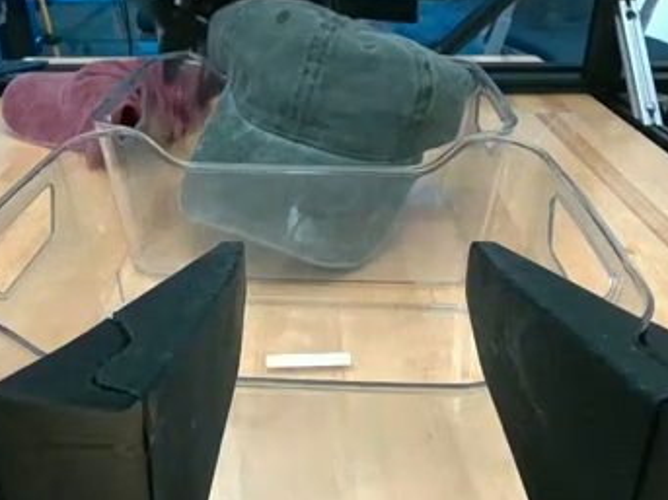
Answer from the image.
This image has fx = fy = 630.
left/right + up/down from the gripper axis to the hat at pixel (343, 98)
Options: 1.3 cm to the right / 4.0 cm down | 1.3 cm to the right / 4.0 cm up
1.3 cm to the right / 4.0 cm down
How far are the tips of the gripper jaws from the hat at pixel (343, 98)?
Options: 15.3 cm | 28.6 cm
28.6 cm
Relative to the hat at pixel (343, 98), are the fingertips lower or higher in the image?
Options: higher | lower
lower
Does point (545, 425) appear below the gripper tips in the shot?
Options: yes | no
yes
